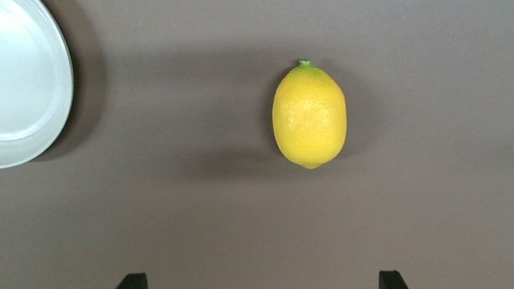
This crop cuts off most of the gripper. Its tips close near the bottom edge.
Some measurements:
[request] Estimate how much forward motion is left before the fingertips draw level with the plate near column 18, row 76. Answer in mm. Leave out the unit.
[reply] 221
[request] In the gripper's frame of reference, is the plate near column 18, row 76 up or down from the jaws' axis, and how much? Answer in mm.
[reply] 90 up
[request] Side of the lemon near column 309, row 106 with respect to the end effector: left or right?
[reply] right
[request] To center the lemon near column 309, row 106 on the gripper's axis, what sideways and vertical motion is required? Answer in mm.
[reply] 28 right and 64 up
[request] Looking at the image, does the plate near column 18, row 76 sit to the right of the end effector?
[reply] No
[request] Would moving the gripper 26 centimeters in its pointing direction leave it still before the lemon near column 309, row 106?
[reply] No
